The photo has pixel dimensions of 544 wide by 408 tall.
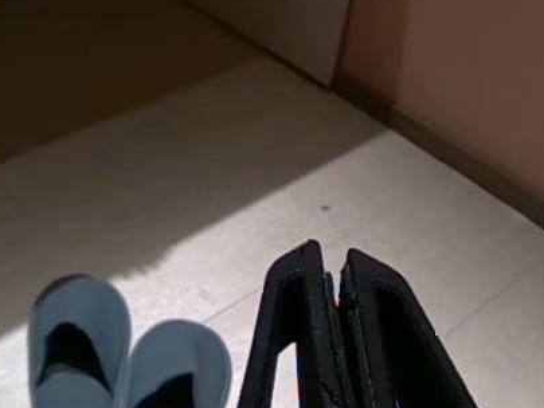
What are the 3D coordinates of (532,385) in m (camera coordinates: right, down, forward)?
(0.310, 0.216, 1.010)

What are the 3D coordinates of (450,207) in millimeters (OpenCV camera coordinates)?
(259, 7, 1258)

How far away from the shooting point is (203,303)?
1.042m

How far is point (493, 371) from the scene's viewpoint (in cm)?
102.1

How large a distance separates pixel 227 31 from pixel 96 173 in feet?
1.525

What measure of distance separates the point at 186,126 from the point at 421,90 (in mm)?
358

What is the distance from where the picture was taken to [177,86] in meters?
1.392

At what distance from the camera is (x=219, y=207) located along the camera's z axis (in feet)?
3.874

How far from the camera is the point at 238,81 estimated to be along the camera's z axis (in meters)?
1.432

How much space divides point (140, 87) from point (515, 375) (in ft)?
2.360

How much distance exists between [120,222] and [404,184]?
1.396 ft

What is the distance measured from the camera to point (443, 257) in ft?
3.854

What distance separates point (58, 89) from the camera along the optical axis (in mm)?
1336

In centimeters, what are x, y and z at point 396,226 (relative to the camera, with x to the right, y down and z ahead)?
(17.4, 3.2, 120.7)

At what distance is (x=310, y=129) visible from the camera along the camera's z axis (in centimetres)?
135.5

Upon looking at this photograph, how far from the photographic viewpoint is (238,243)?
1133 millimetres

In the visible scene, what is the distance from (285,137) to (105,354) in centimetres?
51.6
